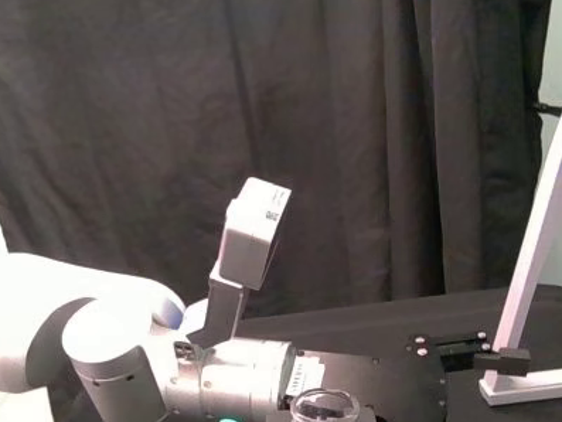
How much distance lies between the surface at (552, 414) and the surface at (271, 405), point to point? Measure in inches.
It comes to 11.2 inches.
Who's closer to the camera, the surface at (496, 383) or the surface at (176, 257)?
The surface at (496, 383) is nearer.
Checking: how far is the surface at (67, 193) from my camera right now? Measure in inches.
Somewhere near 52.5 inches.
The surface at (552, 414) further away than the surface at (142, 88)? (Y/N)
N
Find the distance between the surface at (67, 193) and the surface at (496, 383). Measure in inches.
It's about 43.8 inches.
